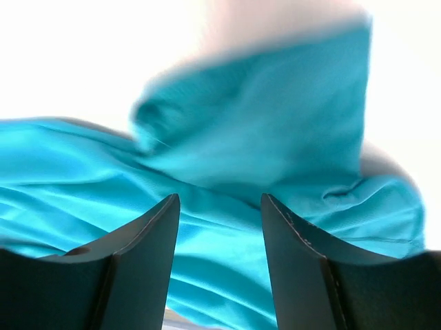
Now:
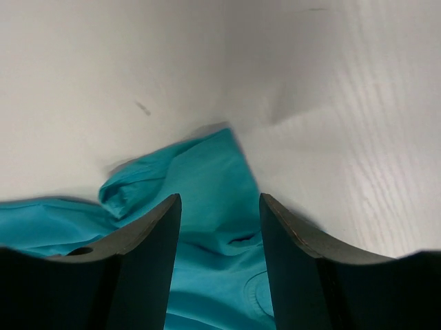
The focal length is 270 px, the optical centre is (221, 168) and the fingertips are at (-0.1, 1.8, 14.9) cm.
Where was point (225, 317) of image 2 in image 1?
[244, 290]
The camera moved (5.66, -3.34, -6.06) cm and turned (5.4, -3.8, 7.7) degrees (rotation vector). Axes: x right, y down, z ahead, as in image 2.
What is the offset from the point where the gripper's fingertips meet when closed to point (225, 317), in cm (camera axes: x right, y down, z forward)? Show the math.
In image 1: (244, 290)
Lens distortion: small
With the camera's turn undone = (244, 290) rotated by (-5.4, 3.8, -7.7) degrees = (283, 318)
Parallax in x = 283 - 225 = 58 px
Pixels from centre = 283 - 221 = 62 px
Depth = (focal length * move right - pixels from centre * move ahead) / parallax = (270 * 5.66 - 62 * (-6.06)) / 58 = (1528.2 - (-375.72)) / 58 = 1903.92 / 58 = 32.8 cm
Right of the camera = (x - centre x) * depth / focal length = (225 - 221) * 32.8 / 270 = 0.5 cm
Down from the camera = (y - centre y) * depth / focal length = (317 - 168) * 32.8 / 270 = 18.1 cm
From the fingertips = (right, down, depth) - fingertips = (0.5, 18.1, 32.8) - (-0.1, 1.8, 14.9) = (0.6, 16.3, 17.9) cm
Between the fingers? no
